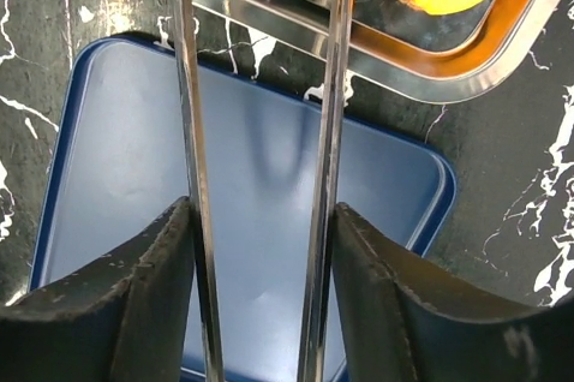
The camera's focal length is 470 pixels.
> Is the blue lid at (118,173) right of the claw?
Nope.
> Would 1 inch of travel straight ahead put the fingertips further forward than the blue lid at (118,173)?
Nope.
